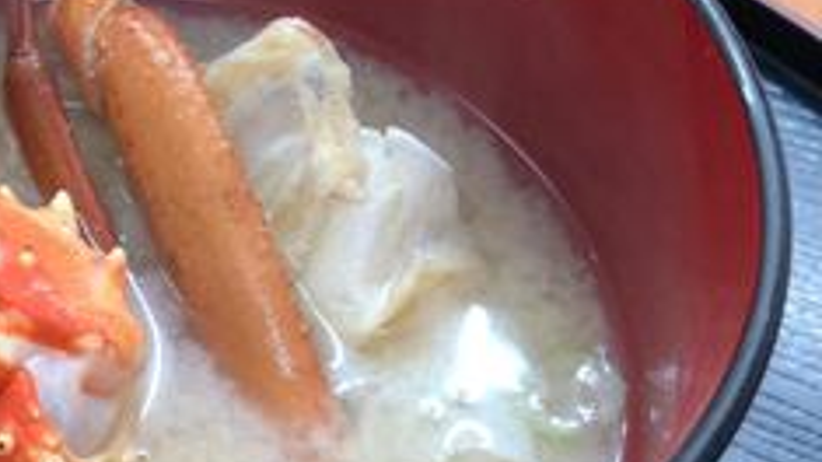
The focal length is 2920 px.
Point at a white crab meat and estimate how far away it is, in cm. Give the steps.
Location: (337, 183)
Endpoints: (250, 40), (414, 302)
Span in the image = √((414 - 250)² + (302 - 40)²) = 309 px
Actual span ≈ 2.7 cm
Distance = focal length × actual span / span in the image = 2920 × 2.7 / 309 = 25.5 cm
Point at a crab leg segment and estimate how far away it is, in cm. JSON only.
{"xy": [194, 197], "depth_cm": 25.9}
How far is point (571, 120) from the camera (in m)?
0.261
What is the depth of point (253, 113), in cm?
26.3
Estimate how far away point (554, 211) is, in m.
0.268
